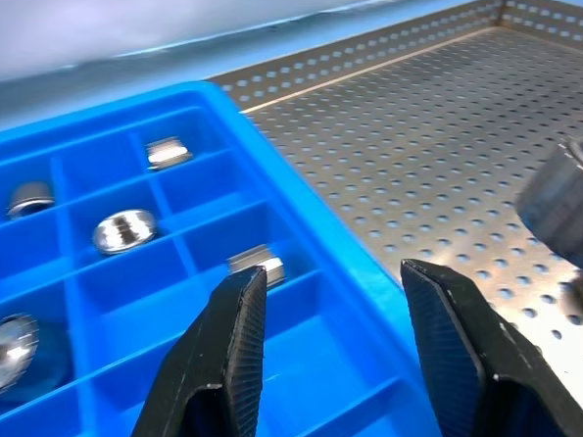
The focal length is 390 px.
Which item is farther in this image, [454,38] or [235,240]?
[454,38]

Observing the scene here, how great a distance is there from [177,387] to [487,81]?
0.416 m

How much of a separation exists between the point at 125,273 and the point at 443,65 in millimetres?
379

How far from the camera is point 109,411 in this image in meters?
0.149

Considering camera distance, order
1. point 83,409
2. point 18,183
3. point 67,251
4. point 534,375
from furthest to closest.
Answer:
point 18,183
point 67,251
point 83,409
point 534,375

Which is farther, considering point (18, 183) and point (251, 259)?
point (18, 183)

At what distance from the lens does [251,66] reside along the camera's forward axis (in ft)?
1.224

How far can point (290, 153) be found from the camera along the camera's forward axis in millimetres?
306

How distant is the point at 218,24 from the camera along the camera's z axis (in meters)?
0.459

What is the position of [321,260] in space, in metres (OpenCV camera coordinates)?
(0.013, 0.018, 0.165)

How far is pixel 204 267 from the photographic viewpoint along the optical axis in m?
0.214

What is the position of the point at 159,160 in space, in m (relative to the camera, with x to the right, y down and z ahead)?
(-0.087, -0.038, 0.254)

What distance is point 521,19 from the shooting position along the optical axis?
44.8 cm

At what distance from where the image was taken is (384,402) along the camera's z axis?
0.463ft

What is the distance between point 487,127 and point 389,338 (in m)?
0.262

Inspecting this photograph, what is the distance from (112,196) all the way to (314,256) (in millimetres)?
131

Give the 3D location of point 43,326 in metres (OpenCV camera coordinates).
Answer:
(-0.111, 0.049, 0.172)

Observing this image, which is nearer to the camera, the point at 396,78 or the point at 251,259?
the point at 251,259

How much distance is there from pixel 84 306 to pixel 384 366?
0.137 meters

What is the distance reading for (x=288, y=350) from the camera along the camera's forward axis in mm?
181

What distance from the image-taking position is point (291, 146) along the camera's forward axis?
313 millimetres

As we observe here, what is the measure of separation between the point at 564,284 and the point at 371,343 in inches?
5.48

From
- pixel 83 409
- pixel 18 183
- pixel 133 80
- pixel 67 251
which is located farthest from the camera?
pixel 133 80
